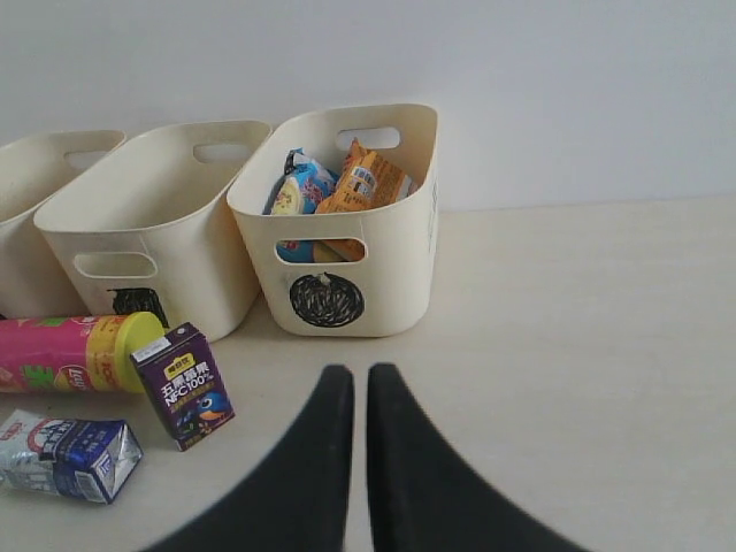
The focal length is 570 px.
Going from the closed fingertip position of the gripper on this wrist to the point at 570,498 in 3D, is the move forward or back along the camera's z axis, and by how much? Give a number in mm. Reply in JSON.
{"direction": "forward", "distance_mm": 251}

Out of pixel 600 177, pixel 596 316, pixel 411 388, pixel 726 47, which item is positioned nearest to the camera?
pixel 411 388

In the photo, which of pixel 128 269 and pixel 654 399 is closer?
pixel 654 399

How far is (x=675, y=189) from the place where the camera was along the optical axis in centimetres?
64.3

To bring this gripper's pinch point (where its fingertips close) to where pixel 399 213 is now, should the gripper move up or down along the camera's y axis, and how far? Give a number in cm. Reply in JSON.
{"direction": "up", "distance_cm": 6.2}

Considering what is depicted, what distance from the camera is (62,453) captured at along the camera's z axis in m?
0.408

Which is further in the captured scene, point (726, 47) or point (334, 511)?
point (726, 47)

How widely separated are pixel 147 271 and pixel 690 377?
0.454m

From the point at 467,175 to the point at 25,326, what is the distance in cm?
48.0

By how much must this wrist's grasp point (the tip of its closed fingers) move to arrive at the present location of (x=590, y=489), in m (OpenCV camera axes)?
(0.148, 0.124, 0.254)

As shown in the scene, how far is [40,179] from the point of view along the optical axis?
0.736 meters

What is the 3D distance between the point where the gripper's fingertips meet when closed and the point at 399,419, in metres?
0.030

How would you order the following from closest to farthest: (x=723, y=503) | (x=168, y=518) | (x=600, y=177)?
(x=723, y=503) → (x=168, y=518) → (x=600, y=177)

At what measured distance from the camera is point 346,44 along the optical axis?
605 millimetres

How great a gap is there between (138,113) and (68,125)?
100 mm

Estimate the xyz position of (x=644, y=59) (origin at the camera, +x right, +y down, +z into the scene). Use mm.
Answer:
(277, -191, 570)

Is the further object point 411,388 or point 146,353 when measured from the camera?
point 411,388

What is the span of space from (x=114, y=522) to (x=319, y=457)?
15.93 inches

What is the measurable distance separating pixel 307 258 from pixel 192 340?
0.120 m

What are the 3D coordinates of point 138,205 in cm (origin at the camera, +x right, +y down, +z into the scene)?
(-26.2, -5.3, 65.7)

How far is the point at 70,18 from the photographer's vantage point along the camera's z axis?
635mm

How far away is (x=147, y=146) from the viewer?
2.182ft

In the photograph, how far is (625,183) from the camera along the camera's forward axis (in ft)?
2.128

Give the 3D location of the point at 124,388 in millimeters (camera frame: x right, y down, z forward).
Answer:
(-206, 117, 487)

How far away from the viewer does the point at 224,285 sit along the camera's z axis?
0.531 meters

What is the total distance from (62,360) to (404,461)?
0.490 meters

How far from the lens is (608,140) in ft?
2.045
